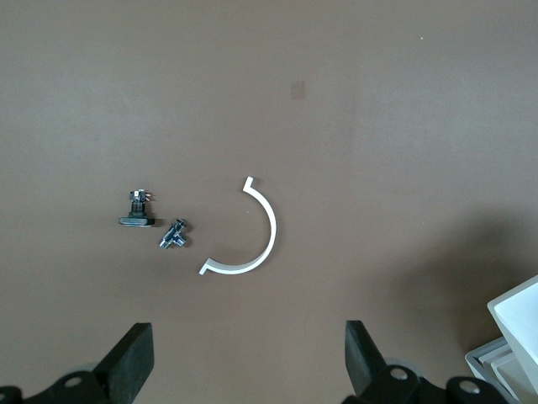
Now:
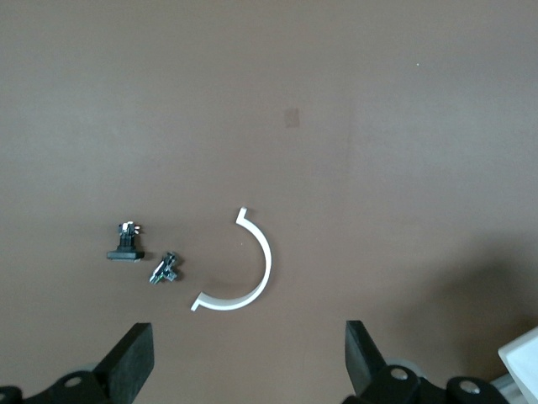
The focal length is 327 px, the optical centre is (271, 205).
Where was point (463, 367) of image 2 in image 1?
[456, 331]
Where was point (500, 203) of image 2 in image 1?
[497, 175]
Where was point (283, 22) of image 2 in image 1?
out of view
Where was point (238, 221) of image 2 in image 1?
[245, 190]
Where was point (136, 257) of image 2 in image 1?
[147, 223]
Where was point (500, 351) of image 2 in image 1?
[489, 304]
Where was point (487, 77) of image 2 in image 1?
[489, 51]
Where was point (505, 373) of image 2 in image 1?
[495, 337]
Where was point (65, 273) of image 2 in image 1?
[79, 238]
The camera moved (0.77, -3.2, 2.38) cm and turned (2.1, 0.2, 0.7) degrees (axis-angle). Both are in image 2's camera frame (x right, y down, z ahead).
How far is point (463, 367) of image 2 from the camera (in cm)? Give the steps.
Same point in image 1: (456, 331)
Lens distortion: small
Without the rotation = (456, 331) rotated by (-2.1, -0.2, -0.7) degrees = (459, 342)
Shift in y = 342 - 367 = -25 px
Pixels from centre = 342 - 205 = 137 px
Depth = (focal length * move down - pixels from centre * move ahead) / shift = (327 * (-3.2) - 137 * 2.38) / (-25) = (-1046.4 - 326.06) / (-25) = -1372.46 / (-25) = 54.9 cm
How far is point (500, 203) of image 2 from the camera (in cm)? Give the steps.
Same point in image 1: (497, 175)
Lens distortion: small
Without the rotation = (497, 175) rotated by (-2.1, -0.2, -0.7) degrees = (494, 184)
Shift in y = 184 - 203 = -19 px
Pixels from centre = 184 - 205 = -21 px
Depth = (focal length * move down - pixels from centre * move ahead) / shift = (327 * (-3.2) - (-21) * 2.38) / (-19) = (-1046.4 - (-49.98)) / (-19) = -996.42 / (-19) = 52.4 cm
